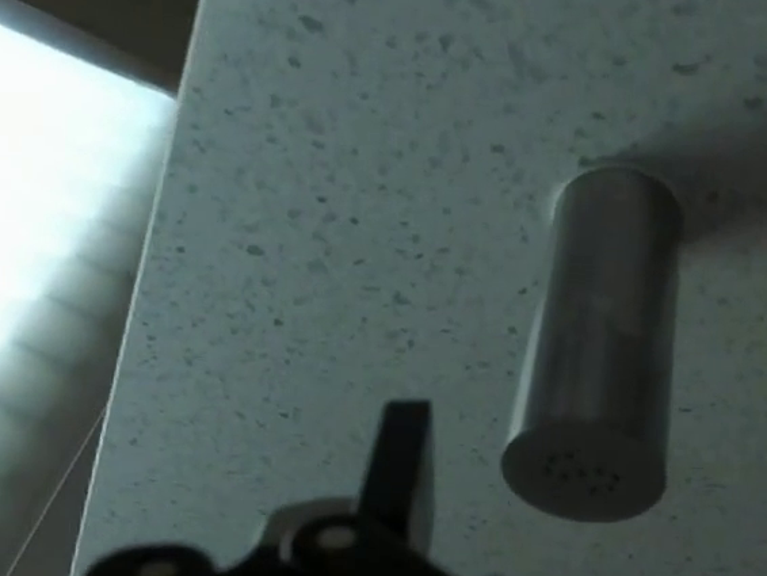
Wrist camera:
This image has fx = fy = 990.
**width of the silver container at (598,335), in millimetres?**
Roughly 29 mm.

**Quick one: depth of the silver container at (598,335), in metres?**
I'd estimate 0.198 m.

